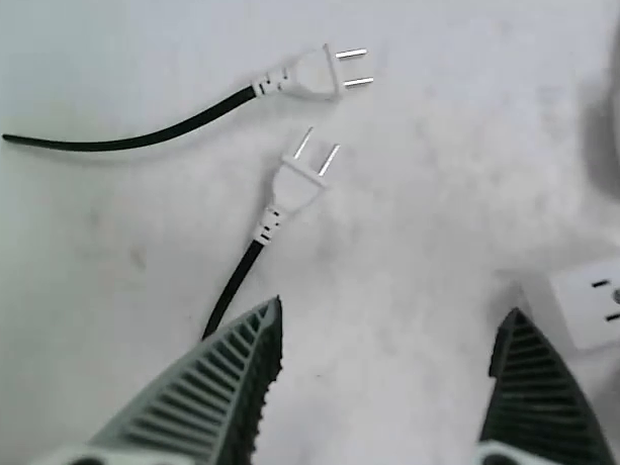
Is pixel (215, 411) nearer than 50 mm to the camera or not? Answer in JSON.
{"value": false}
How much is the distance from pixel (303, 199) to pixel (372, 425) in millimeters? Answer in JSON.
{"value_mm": 88}
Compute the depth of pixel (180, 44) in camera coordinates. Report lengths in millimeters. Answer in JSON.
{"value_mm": 190}
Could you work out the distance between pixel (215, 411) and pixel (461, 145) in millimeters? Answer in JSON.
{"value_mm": 132}
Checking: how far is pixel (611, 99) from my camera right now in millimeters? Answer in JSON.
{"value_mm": 173}
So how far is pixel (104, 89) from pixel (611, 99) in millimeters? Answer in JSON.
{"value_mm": 199}
